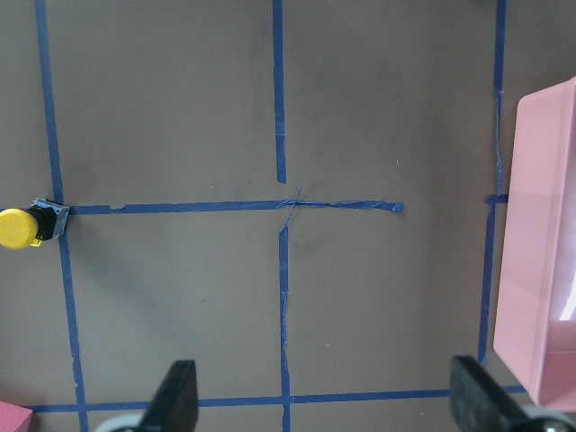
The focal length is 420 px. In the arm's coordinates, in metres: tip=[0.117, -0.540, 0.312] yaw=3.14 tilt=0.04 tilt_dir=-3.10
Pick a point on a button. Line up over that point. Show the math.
Button: pixel (19, 227)
Going straight down, the gripper lands at: (291, 240)
Gap right in the picture ≈ -0.251 m
Gap up in the picture ≈ 0.034 m
Picture right, in the arm's axes = (cos(yaw), sin(yaw)) = (cos(3.14), sin(3.14)) = (-1.000, 0.002)
Picture up, in the arm's axes = (-sin(yaw), cos(yaw)) = (-0.002, -1.000)
Move = gap right · picture right + gap up · picture up = -0.251 · (-1.000, 0.002) + 0.034 · (-0.002, -1.000) = (0.251, -0.035) m
Goal = tip + move = (0.117, -0.540) + (0.251, -0.035) = (0.368, -0.575) m
Distance to move = √(0.251² + (-0.035)²) = 0.253 m
Lined up before the move (within 0.02 m)? 0.253 ≥ 0.02, so no
